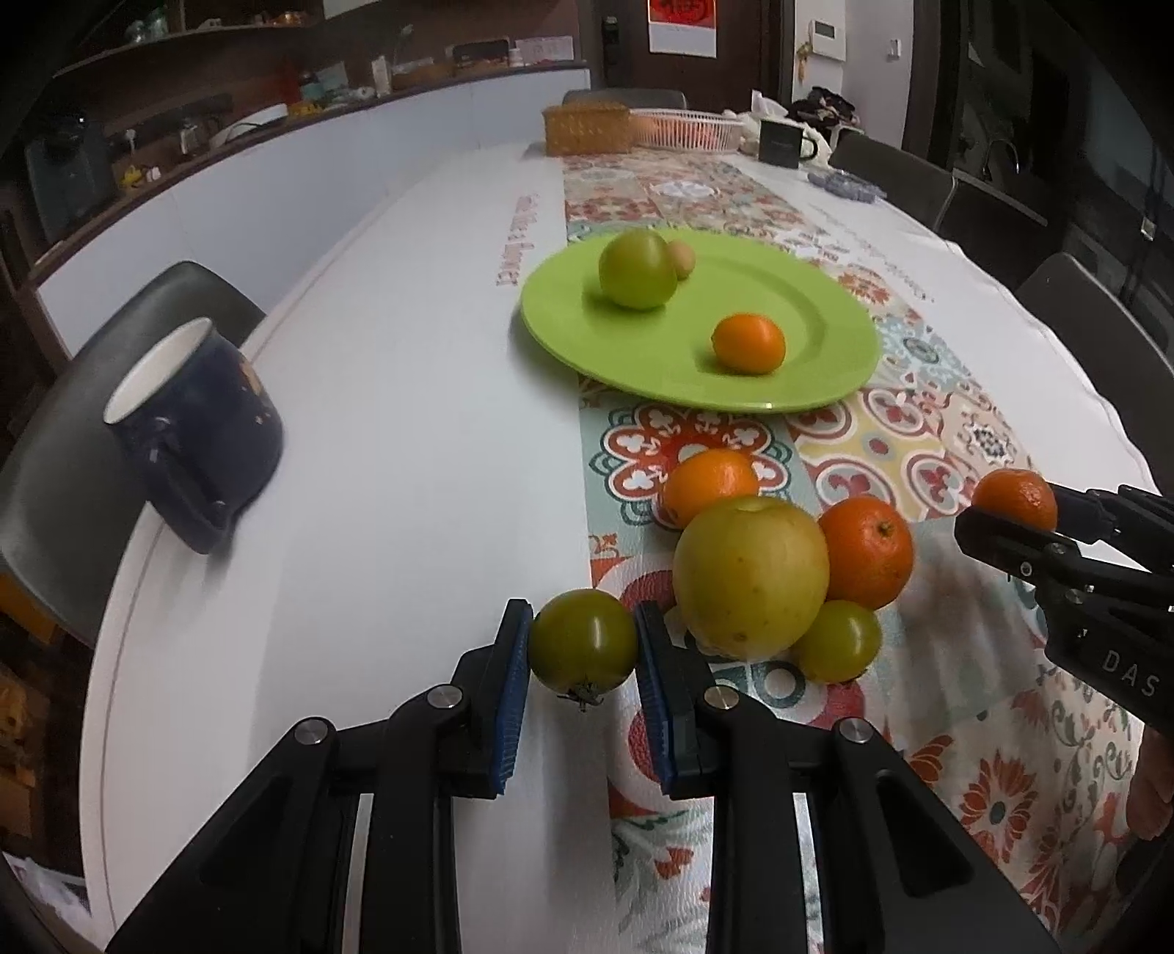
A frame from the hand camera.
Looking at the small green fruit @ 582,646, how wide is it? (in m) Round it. 0.03 m or so.
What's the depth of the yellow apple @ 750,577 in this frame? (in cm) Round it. 11 cm.
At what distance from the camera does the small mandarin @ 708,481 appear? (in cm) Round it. The camera is 15 cm from the small mandarin @ 708,481.
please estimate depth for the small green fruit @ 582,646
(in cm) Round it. It's roughly 10 cm from the lens.
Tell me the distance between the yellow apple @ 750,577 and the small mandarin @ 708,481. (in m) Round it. I get 0.05 m.
